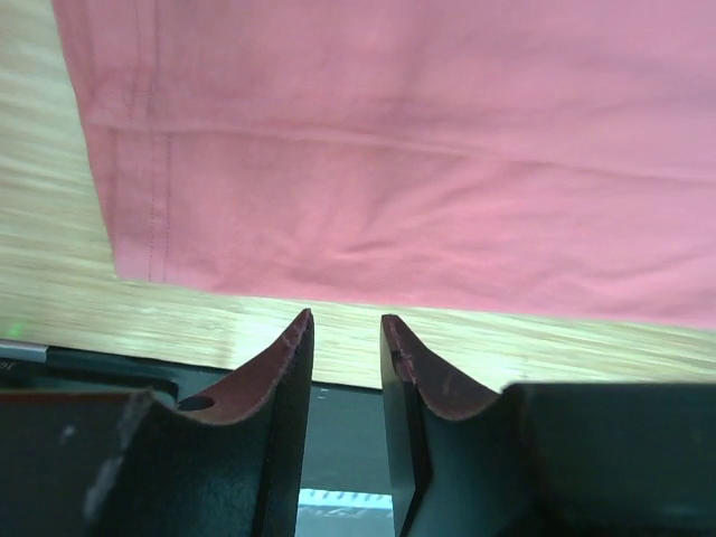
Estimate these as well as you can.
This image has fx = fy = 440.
- What's the depth to the spot at pixel 486,141 (centimeters)? Round it. Leave out the unit.
= 20
- Would you say the spot at pixel 288,280 is behind the spot at pixel 289,470, depth-wise, from the camera's view? (yes/no)
= yes
- Measure how much further back the spot at pixel 423,158 is relative to the spot at pixel 450,493. Answer in centimeters. Round it. Leave out the unit.
= 14
- So which is further, the spot at pixel 663,290 or the spot at pixel 125,57?
= spot at pixel 663,290
